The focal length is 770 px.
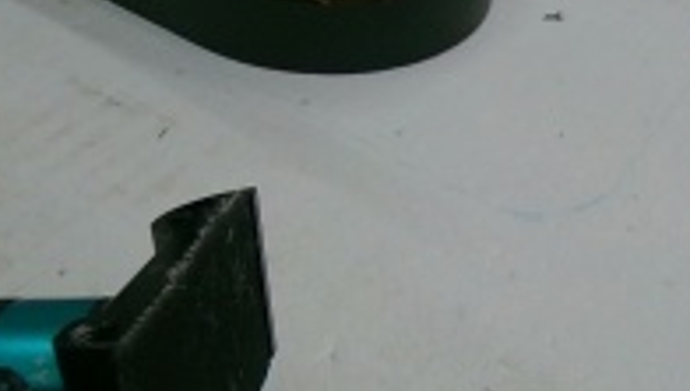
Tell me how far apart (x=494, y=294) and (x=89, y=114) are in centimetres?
15.5

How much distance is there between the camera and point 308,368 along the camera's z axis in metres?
0.203

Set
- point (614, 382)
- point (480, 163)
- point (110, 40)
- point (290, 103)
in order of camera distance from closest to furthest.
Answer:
point (614, 382)
point (480, 163)
point (290, 103)
point (110, 40)

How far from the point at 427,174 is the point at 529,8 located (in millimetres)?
128

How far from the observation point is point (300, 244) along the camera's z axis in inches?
9.36

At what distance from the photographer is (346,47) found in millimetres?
298

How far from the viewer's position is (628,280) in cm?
22.5

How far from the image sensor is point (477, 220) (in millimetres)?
245

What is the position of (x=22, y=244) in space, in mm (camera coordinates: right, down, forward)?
(-91, 15, 238)

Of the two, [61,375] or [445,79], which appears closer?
[61,375]

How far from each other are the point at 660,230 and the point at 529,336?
0.220 ft

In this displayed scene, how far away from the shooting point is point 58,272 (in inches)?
9.04

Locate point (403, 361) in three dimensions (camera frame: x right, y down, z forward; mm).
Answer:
(16, 45, 204)

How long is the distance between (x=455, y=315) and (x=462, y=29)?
148 millimetres

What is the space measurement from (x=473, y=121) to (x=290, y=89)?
69mm

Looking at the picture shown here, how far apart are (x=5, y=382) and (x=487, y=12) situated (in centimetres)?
29.4

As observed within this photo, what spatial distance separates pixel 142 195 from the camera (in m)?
0.254

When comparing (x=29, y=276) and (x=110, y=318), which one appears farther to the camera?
(x=29, y=276)

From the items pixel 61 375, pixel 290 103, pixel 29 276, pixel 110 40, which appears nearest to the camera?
pixel 61 375

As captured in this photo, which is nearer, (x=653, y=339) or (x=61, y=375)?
(x=61, y=375)

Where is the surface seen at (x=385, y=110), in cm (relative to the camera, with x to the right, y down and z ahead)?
(1.6, -3.1, 28.9)

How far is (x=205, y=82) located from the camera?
30.0 centimetres

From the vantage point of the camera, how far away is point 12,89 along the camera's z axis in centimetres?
29.5
